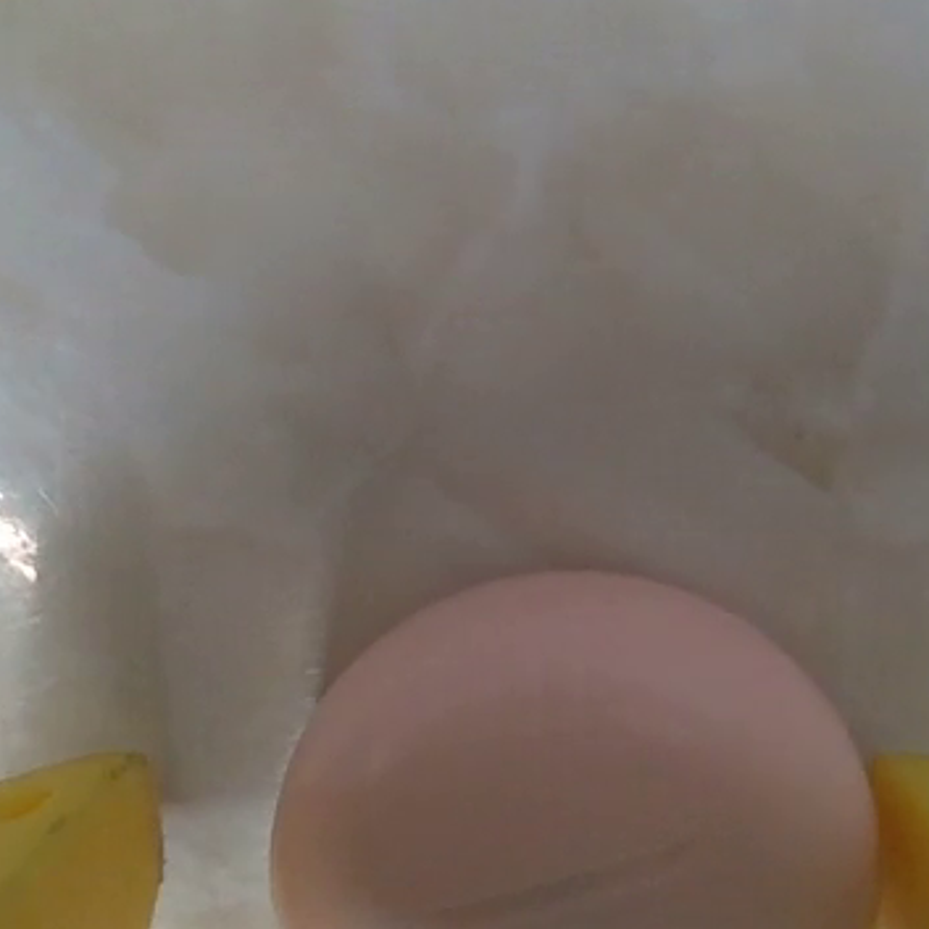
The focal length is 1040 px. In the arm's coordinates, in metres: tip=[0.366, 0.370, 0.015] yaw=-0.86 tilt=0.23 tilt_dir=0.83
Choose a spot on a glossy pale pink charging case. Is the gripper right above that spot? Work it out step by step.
Glossy pale pink charging case: pixel (572, 809)
Where the gripper would land: (507, 804)
Error right in the image ~ 0.005 m
Error up in the image ~ 0.009 m
Image right, in the arm's axes = (cos(yaw), sin(yaw)) = (cos(-0.86), sin(-0.86)) = (0.652, -0.758)
Image up, in the arm's axes = (-sin(yaw), cos(yaw)) = (0.758, 0.652)
Move = error right * image right + error up * image up = 0.005 * (0.652, -0.758) + 0.009 * (0.758, 0.652) = (0.010, 0.002) m
Goal = tip + move = (0.366, 0.370) + (0.010, 0.002) = (0.376, 0.372) m
Length of the move = sqrt(0.010**2 + 0.002**2) = 0.010 m
Lined up (within 0.02 m)? 0.010 < 0.02, so yes
